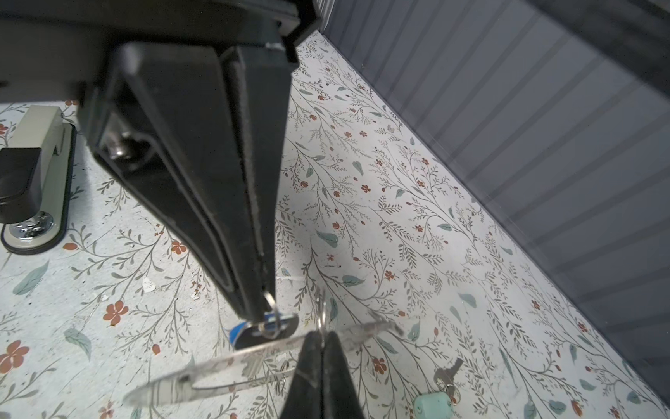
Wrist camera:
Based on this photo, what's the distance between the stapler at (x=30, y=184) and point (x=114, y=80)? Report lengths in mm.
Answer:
It comes to 254 millimetres.
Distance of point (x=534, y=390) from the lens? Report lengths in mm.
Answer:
It's 361 millimetres away.
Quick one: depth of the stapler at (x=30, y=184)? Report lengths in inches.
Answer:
Its depth is about 8 inches.
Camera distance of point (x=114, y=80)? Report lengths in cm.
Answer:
Its depth is about 5 centimetres.
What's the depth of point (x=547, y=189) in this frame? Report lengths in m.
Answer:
Approximately 0.50 metres.
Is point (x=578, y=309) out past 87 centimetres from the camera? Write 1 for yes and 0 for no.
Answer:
0
